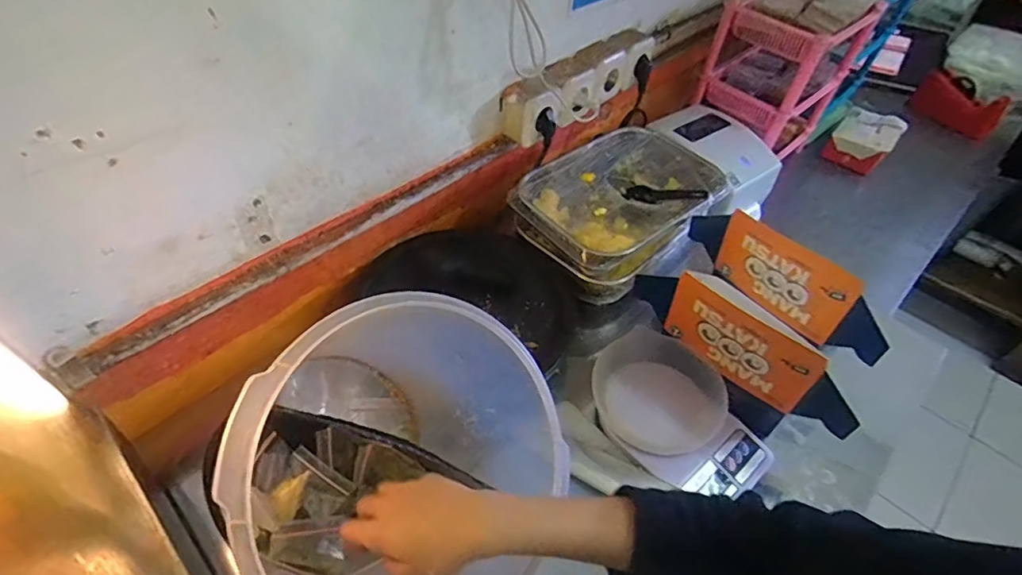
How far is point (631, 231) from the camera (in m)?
0.800
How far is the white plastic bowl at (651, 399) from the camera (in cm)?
66.1
